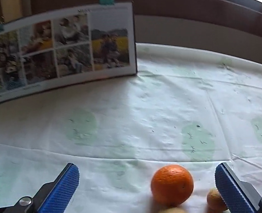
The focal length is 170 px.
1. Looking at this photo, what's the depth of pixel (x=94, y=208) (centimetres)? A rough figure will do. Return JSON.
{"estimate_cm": 14}
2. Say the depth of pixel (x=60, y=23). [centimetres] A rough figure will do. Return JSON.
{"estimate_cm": 26}
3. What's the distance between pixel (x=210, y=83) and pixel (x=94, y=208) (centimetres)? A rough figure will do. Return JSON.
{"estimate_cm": 29}
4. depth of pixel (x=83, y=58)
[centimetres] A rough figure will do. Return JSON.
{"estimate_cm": 29}
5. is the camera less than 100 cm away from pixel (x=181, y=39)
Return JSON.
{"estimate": true}
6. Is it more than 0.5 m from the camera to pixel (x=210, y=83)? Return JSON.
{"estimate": false}
